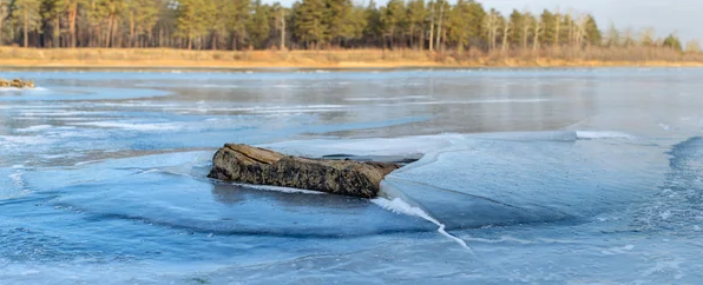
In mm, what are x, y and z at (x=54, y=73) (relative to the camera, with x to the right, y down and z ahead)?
(-18112, -4213, 43625)

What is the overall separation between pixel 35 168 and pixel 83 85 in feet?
72.7

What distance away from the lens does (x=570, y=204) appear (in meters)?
6.17

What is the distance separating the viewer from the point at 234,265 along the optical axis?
15.0ft

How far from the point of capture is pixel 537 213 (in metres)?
5.85

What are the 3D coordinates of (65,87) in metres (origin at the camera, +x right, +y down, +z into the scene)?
(-10.79, -2.07, 26.95)

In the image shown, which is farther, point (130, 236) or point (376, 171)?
point (376, 171)

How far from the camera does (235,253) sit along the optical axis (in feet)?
15.9

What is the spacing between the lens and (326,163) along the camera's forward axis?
7.13 meters

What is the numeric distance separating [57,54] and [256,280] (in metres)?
63.5

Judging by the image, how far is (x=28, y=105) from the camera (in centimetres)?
1766

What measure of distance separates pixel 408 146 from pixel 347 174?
9.79 feet

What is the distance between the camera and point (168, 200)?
6.52 metres

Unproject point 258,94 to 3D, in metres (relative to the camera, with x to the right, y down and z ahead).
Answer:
(-2.98, -1.54, 22.97)

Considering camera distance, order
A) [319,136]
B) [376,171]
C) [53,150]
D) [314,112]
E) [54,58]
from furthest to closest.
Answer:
[54,58] → [314,112] → [319,136] → [53,150] → [376,171]

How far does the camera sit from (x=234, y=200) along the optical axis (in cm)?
652

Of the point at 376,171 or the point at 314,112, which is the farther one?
the point at 314,112

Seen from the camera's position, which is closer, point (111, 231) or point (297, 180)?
point (111, 231)

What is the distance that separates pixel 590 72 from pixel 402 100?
39.1 meters

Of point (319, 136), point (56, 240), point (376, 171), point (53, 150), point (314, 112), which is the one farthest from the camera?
point (314, 112)

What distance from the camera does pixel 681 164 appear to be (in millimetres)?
8359

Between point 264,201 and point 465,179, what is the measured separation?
2.02m

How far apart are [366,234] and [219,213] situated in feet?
4.53
